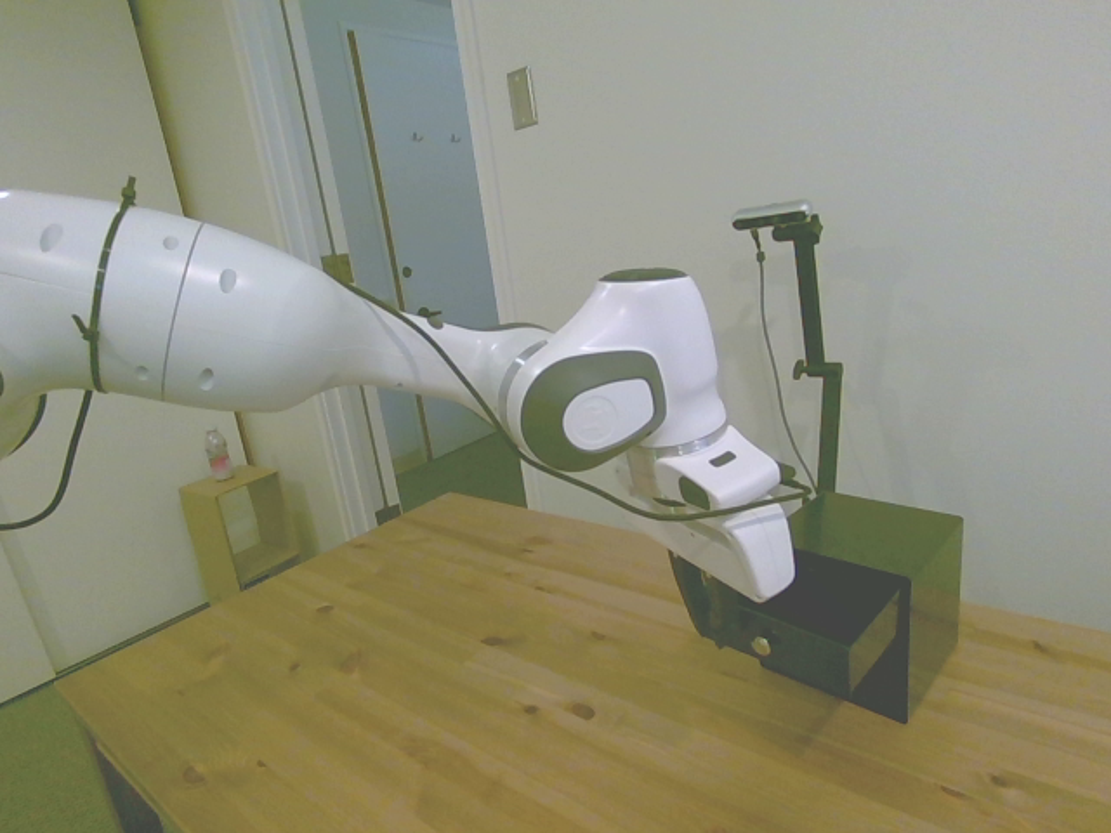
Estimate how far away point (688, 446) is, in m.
0.526
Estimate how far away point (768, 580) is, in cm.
50.8
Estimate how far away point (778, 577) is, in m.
0.512
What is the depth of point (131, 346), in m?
0.362
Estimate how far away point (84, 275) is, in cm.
34.8
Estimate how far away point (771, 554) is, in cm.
50.7
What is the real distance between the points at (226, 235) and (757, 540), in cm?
40.3
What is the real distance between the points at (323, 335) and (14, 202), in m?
0.163
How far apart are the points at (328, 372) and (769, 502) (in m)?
0.328
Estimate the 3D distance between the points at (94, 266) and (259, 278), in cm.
7.7
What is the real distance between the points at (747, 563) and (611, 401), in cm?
15.9
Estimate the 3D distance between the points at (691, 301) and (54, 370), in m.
0.395
